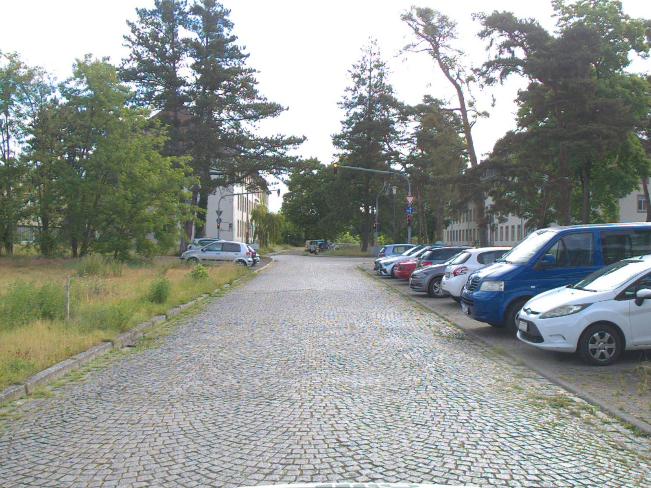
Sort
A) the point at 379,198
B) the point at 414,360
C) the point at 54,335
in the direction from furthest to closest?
1. the point at 379,198
2. the point at 54,335
3. the point at 414,360

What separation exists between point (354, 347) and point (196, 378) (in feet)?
9.83

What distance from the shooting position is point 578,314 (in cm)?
896

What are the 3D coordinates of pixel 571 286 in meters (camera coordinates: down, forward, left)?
(0.63, 10.20, -3.83)

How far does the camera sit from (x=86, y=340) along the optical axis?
9.50 metres

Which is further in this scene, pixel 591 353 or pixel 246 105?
pixel 246 105

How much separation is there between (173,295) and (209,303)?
1.11 metres

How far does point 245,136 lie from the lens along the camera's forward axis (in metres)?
55.7

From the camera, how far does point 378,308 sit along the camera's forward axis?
1558 cm

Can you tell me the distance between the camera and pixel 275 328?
1178 cm

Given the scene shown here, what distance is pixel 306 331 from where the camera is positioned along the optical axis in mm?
11546

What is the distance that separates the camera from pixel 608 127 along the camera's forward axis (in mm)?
34242

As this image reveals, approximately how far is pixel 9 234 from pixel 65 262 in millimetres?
5491

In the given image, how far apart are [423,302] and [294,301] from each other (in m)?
3.71

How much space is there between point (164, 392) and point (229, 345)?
2.88m

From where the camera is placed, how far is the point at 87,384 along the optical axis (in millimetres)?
7582

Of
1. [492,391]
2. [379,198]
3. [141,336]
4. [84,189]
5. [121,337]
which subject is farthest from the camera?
[379,198]

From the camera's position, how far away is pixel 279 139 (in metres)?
55.1

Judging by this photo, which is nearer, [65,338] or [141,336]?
[65,338]

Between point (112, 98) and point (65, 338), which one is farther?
point (112, 98)

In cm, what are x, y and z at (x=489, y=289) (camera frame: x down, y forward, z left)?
(78, 1168, -292)

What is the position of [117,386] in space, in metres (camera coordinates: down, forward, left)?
(1.50, 7.31, 2.31)

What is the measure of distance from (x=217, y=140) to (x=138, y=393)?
46.3 meters
